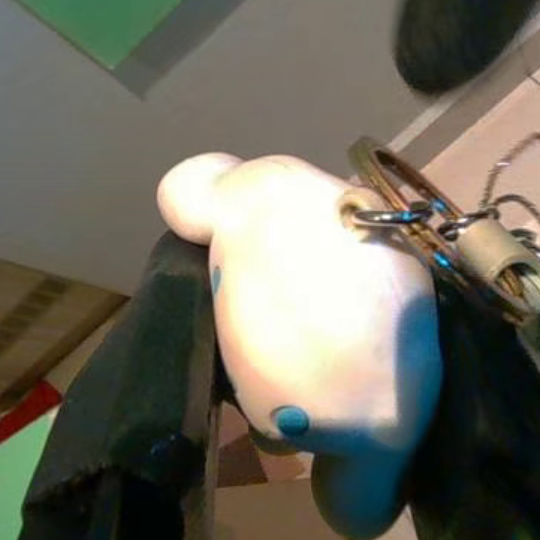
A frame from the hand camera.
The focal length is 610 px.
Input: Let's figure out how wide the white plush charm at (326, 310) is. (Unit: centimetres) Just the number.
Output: 2.5
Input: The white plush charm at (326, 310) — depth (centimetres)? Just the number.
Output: 6.4
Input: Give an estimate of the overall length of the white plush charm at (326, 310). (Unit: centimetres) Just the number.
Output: 4.4
